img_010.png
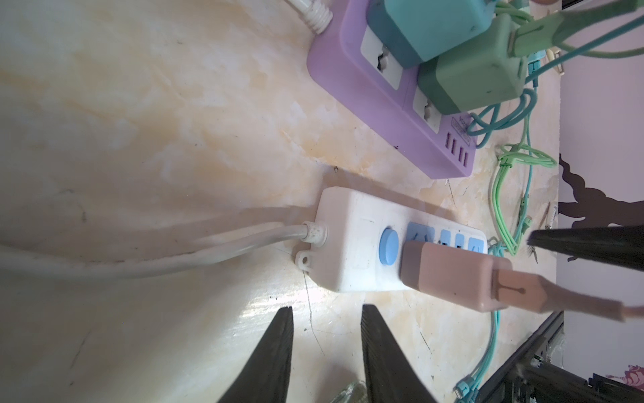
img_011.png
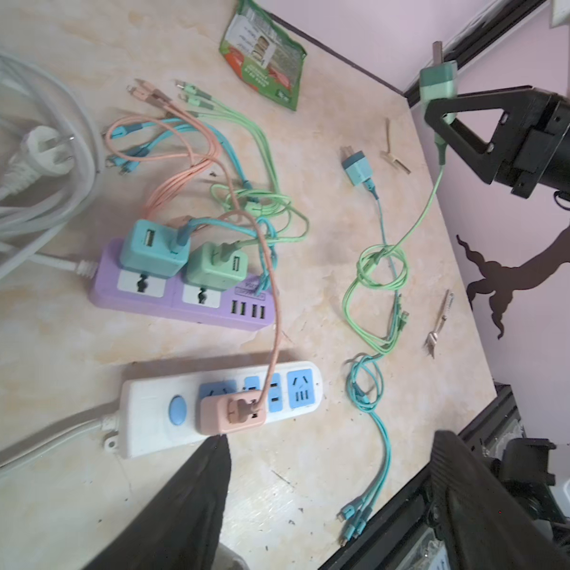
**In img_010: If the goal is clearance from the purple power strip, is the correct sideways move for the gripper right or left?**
left

